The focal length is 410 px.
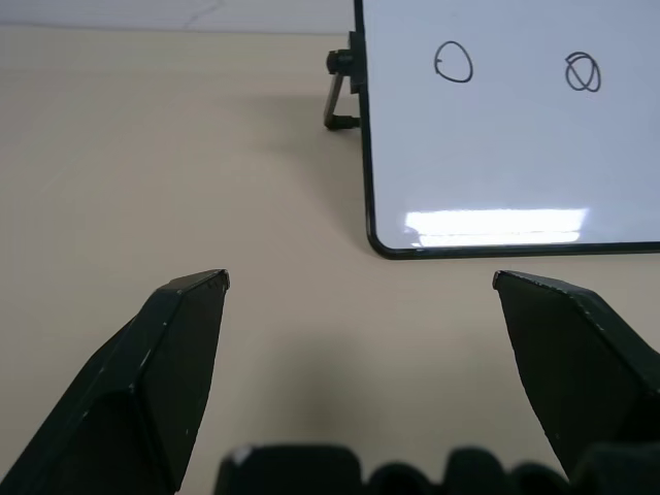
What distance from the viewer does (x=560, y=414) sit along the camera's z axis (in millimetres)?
74

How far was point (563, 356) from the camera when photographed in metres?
0.07

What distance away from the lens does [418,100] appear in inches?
8.40

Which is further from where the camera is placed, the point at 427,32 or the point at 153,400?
the point at 427,32

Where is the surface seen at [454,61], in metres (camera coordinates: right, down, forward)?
(0.067, -0.103, 0.216)

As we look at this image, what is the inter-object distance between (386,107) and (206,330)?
0.17 metres

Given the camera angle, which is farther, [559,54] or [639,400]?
[559,54]

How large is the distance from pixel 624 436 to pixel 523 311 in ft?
0.10

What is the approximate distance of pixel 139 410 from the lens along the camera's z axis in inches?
2.31

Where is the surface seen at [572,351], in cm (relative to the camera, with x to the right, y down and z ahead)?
(4.3, 1.8, 7.1)

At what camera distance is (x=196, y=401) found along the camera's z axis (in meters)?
0.08

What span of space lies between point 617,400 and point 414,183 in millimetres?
155

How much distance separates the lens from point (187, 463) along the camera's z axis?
2.93 inches

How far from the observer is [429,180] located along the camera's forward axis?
20.6 centimetres

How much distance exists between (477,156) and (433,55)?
6.1 cm

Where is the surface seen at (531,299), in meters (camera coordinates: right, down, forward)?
(0.043, 0.011, 0.086)

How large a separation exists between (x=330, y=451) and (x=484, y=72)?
0.22 meters

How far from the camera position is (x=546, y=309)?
80 mm

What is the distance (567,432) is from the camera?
7.2 cm

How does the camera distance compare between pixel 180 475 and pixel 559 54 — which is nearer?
pixel 180 475

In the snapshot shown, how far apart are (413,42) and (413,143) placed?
0.192 ft
